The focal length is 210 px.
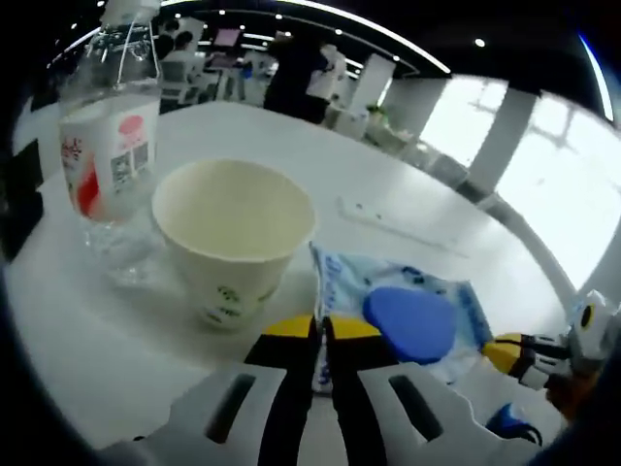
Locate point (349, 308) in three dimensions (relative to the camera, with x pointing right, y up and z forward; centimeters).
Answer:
(2.2, -5.8, 14.0)

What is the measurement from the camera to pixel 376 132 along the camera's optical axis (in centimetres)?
283.3

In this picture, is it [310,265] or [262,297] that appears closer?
[262,297]

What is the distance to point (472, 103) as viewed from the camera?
7.521ft

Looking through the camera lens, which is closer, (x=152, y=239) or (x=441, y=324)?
(x=152, y=239)

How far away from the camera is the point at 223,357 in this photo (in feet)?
0.298

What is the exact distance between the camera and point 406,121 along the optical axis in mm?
4138

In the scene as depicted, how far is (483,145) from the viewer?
2043 mm

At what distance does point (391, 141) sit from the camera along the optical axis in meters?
2.765

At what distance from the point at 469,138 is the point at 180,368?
12.129 ft

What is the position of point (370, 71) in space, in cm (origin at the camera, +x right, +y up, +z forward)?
(129.8, 396.0, 400.9)

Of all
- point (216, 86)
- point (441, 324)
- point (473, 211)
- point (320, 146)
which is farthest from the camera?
point (216, 86)

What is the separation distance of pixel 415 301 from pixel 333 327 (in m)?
0.105

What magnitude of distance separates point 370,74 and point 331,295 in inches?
224.66

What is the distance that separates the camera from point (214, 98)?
243.3 centimetres

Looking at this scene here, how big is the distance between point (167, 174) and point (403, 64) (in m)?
6.171

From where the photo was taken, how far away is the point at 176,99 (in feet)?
5.119
